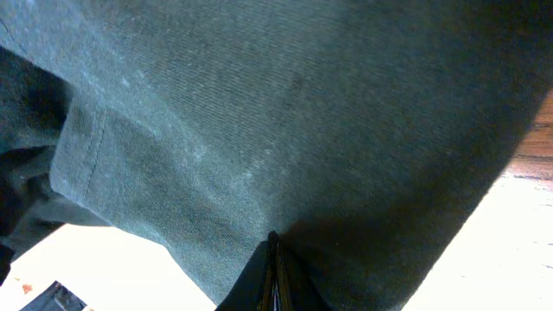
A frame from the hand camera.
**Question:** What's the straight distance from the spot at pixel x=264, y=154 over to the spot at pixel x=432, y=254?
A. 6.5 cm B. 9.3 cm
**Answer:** A

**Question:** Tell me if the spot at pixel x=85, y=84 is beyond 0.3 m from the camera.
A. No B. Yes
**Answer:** A

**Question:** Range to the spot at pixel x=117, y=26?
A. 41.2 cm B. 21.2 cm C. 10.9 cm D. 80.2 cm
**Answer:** C

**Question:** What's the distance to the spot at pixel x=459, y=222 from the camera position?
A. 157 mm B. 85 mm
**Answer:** B

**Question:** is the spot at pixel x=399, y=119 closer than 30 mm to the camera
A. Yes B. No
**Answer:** B

